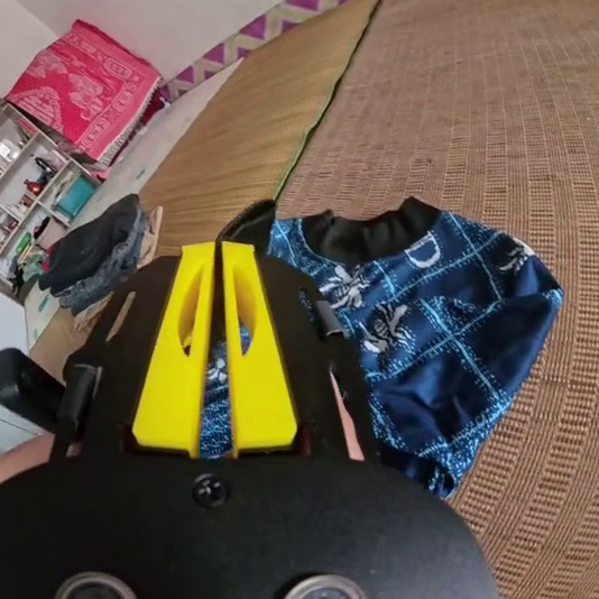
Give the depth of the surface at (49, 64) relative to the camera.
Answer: approx. 1.523 m
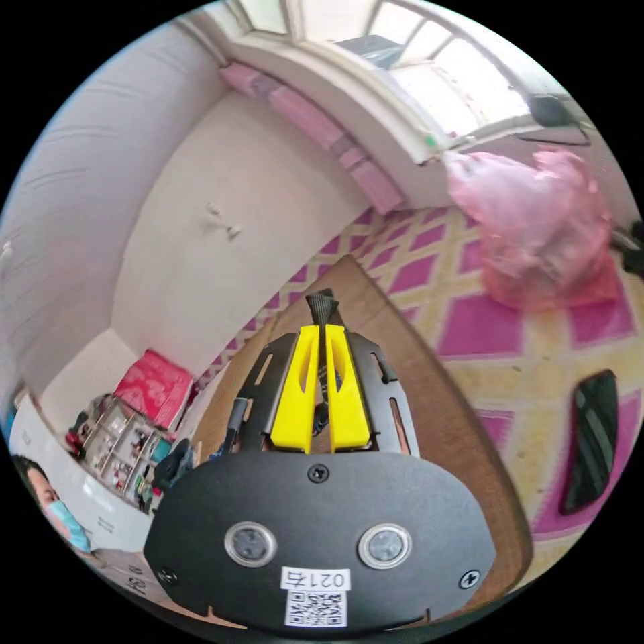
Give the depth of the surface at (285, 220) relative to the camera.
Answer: approx. 1.818 m
